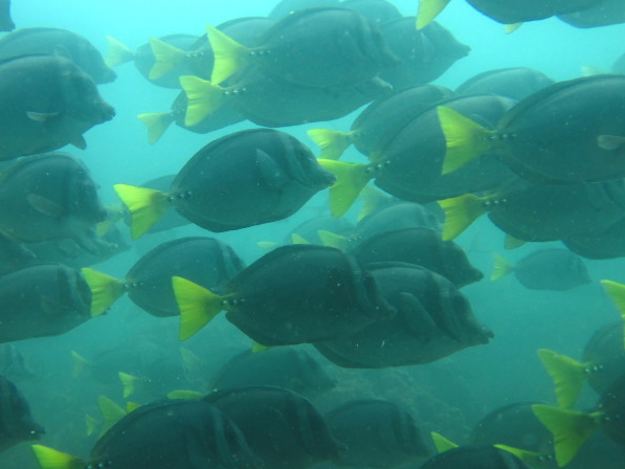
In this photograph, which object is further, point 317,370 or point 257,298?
point 317,370

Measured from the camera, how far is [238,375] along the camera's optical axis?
4.21 meters

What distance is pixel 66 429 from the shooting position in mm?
10623

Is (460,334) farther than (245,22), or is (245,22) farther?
(245,22)

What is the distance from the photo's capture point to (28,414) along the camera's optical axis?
3.17 m

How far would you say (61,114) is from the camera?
3034 millimetres

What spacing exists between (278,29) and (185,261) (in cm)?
191

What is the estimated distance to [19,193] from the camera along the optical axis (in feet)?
10.2

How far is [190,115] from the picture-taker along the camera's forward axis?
4.01 meters

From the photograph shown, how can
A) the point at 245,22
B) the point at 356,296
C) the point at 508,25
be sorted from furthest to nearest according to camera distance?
the point at 245,22
the point at 508,25
the point at 356,296

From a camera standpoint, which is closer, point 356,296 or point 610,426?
point 356,296

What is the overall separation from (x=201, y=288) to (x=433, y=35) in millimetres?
3924

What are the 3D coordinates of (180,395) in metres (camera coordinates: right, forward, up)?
(-1.14, 4.16, -1.38)

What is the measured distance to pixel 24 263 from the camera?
3.71 metres

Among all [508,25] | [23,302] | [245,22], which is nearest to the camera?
[23,302]

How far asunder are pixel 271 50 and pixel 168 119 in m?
3.06

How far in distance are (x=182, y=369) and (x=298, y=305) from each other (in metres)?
5.34

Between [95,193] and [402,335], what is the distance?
2.21 metres

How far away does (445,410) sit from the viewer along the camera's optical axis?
389 inches

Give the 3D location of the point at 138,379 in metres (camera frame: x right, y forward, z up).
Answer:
(-2.44, 6.73, -2.03)

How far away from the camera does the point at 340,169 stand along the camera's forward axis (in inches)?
143

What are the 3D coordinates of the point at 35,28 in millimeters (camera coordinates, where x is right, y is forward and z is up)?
(-2848, 4903, 2109)

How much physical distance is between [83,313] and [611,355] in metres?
4.50
